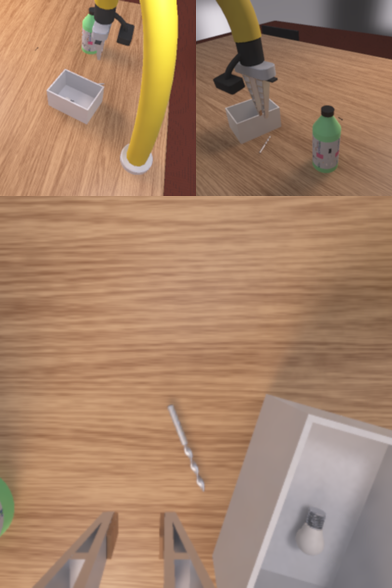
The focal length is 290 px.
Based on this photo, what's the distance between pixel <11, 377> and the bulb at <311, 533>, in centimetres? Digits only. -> 25.7
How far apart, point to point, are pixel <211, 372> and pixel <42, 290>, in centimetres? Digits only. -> 14.2
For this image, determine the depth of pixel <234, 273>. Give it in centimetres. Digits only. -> 21.6
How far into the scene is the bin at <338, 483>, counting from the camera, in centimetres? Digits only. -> 23.7
